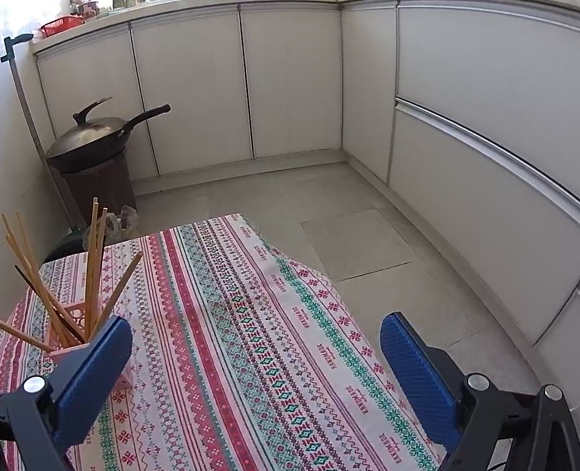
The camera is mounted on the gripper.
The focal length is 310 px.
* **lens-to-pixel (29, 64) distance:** 700 mm
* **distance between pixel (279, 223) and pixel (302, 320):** 677 mm
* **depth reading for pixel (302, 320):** 415 mm
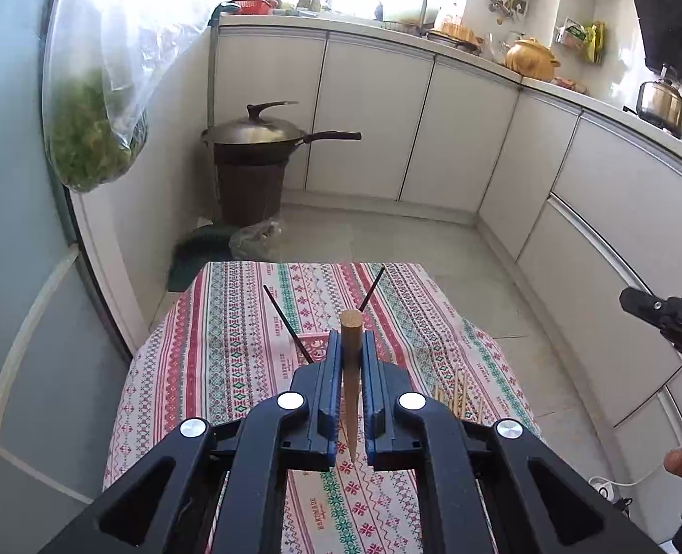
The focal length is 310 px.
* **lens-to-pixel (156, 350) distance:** 416 mm
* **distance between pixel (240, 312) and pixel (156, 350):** 156 mm
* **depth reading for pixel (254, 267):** 588 mm
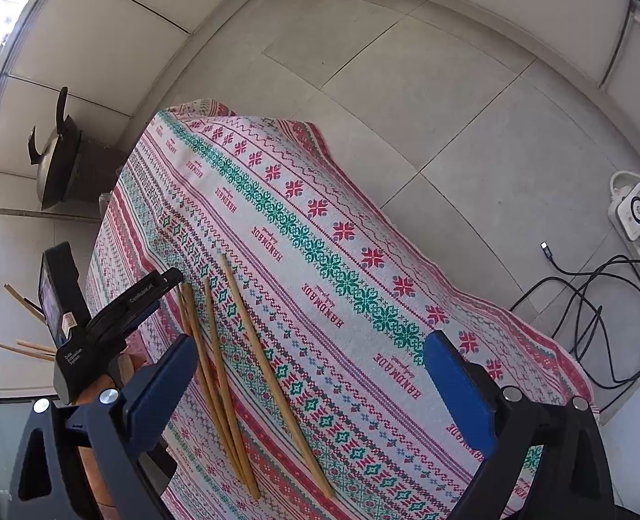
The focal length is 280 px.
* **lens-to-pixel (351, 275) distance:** 188 mm
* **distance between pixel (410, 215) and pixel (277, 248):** 287 mm
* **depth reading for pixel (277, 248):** 224 mm
